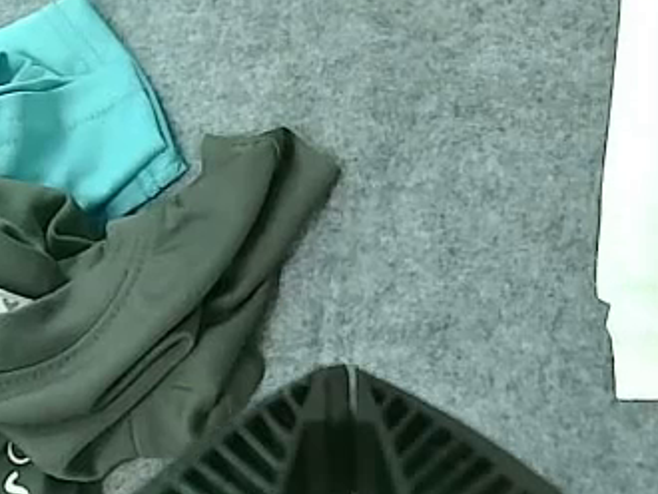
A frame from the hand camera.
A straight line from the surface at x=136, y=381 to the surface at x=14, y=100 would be 11.3cm long.
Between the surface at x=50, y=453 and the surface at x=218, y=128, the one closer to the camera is the surface at x=50, y=453.
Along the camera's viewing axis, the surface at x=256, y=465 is 11.0cm out.
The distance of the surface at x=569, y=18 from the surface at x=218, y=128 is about 13.7cm.
